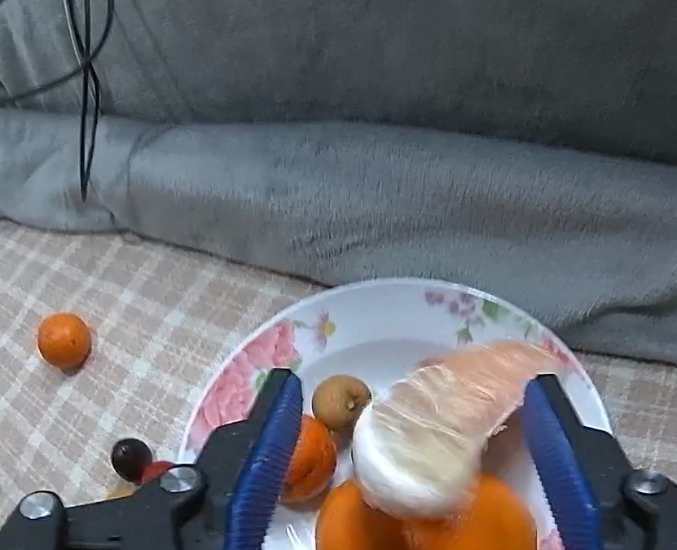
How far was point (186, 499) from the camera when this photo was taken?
0.074 m

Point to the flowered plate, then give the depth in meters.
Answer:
(241, 384), 0.224 meters

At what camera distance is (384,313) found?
22.9 centimetres

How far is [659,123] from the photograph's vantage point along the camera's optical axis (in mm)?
169

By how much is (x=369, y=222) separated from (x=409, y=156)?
0.122ft

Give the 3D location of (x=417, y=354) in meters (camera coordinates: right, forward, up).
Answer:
(0.035, 0.223, -0.036)

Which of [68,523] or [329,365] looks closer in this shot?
[68,523]

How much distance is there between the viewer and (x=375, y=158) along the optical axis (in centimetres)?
23.3

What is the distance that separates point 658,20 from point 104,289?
0.353 m

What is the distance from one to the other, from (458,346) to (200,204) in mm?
165

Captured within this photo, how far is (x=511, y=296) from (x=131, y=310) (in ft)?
0.766

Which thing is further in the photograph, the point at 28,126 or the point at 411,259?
the point at 28,126

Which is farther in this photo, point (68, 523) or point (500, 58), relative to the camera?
point (500, 58)

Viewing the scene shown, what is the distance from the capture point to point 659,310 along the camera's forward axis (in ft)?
0.623

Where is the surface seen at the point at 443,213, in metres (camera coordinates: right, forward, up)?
(0.048, 0.226, 0.028)

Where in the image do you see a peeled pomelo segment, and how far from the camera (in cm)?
[446, 434], 11.8 cm

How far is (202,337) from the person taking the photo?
0.282 metres

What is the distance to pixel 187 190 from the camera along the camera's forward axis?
0.919 feet

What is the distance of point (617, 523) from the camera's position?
6.4cm
